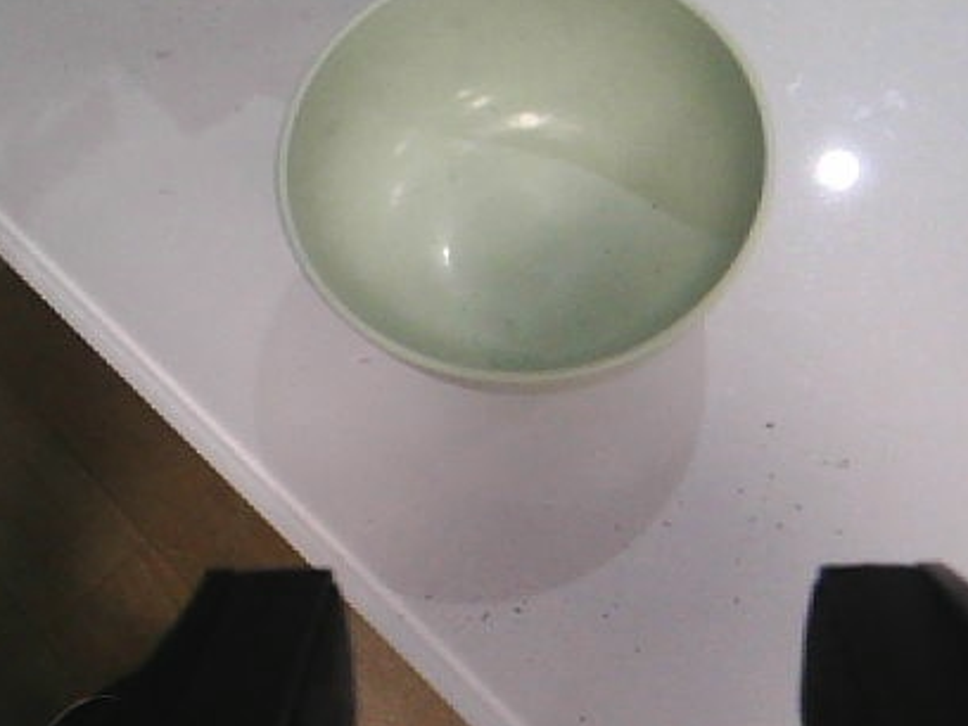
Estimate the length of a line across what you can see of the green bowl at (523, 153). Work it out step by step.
True span ~ 12.8 cm
Opposite edges: (281, 169), (765, 169)
Apparent span = 765 - 281 = 484 px
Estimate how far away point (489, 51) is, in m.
0.352
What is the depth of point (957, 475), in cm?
34.0
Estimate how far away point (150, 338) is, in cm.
36.5
